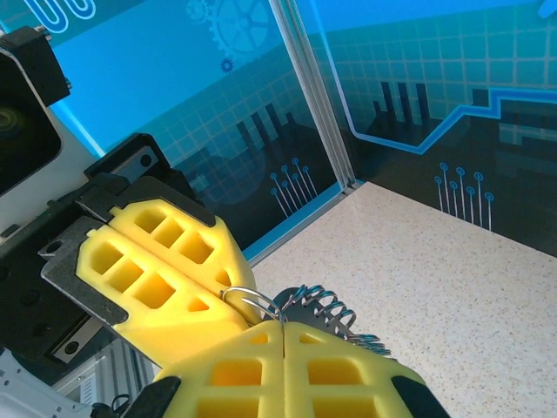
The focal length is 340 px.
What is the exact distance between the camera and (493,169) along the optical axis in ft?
1.881

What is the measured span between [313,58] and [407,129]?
0.290 m

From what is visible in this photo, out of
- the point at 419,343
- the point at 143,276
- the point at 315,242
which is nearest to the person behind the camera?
the point at 143,276

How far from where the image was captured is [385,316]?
61.1 centimetres

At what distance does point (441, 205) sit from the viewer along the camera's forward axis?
740 millimetres

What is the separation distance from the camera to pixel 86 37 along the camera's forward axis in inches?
24.12

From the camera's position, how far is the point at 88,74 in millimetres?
634

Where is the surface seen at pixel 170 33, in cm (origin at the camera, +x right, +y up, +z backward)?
(-21.9, 35.7, -67.4)

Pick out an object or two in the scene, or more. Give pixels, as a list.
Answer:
- dark keyring [335,310]

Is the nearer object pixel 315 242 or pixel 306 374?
pixel 306 374

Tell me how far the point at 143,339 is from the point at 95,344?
2.914ft

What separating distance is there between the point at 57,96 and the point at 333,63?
73.4cm

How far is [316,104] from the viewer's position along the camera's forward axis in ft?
2.847

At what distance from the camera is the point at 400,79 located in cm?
62.8

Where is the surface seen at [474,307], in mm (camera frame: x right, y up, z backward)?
(322, -157, -558)

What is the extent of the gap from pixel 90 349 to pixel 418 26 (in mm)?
981

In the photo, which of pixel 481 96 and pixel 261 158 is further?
pixel 261 158

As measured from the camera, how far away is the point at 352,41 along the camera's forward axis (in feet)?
2.208
